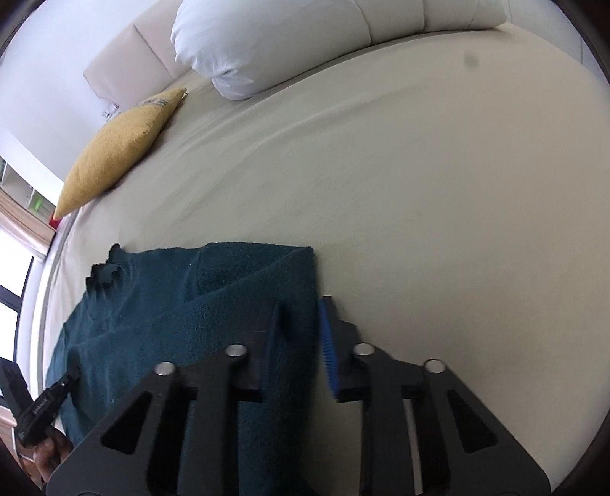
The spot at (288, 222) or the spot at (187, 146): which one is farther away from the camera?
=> The farther one is the spot at (187, 146).
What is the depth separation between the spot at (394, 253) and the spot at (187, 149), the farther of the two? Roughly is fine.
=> Just about 194 millimetres.
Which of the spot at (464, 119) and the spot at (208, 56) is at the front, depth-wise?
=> the spot at (464, 119)
